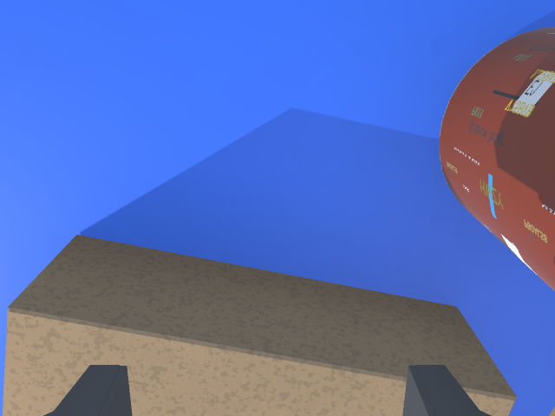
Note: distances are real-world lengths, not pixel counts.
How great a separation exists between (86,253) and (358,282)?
0.095m

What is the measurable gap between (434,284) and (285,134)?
0.255ft

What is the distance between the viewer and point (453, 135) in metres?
0.153

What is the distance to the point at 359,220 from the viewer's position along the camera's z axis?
179 mm

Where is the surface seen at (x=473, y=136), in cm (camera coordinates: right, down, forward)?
(5.3, -1.9, 13.8)

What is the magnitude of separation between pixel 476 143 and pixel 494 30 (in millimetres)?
47

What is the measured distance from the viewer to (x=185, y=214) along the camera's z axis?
7.01 inches

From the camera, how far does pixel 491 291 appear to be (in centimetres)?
18.9

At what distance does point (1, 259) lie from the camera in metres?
0.183

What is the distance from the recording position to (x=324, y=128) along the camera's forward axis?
0.169 meters

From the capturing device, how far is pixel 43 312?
133 millimetres

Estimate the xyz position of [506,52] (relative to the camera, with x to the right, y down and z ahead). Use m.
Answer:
(0.065, -0.044, 0.146)

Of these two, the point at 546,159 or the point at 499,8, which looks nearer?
the point at 546,159

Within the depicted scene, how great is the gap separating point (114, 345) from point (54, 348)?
16 mm

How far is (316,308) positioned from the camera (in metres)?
0.166

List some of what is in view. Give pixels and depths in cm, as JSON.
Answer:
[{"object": "box", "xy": [229, 339], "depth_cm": 14.0}]

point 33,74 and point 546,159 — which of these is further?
point 33,74

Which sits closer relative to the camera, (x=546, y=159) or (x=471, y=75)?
(x=546, y=159)
